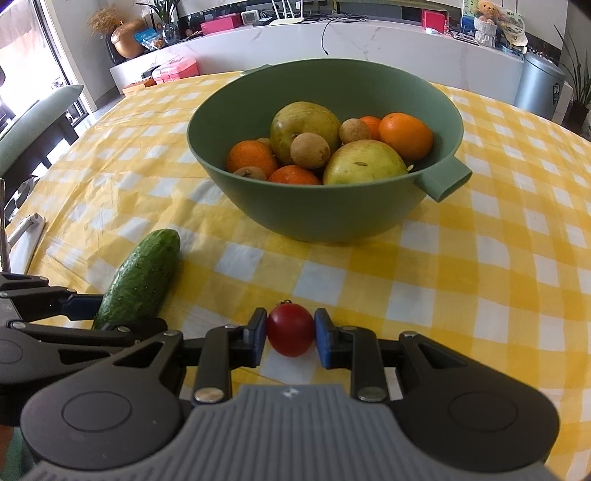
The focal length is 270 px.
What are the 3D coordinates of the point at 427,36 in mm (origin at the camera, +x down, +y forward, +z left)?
(-1125, 1003, -719)

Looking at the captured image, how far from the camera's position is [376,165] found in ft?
0.531

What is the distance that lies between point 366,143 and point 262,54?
1.689m

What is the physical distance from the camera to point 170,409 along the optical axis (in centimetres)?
4.8

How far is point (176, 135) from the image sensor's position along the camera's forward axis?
0.334 meters

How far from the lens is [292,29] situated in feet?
3.998

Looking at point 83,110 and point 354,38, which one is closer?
point 354,38

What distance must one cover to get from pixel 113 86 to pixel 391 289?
295.3cm

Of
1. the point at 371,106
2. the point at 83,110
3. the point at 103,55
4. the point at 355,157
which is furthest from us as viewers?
the point at 83,110

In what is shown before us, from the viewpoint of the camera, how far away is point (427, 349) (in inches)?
3.12

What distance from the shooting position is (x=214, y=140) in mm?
203

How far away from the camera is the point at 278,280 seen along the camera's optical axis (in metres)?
0.191

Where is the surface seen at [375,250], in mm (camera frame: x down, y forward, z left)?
(1, 193, -61)

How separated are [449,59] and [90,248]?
66.80 inches

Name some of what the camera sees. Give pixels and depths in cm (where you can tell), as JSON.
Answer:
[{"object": "small red tomato", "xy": [290, 329], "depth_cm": 13.4}, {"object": "green bowl", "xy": [325, 210], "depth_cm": 14.0}, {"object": "metal bin", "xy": [538, 84]}, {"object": "green chair", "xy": [33, 123]}]

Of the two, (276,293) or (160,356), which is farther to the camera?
(276,293)

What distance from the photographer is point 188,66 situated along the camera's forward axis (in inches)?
58.52

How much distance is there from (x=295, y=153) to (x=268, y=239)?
0.220ft
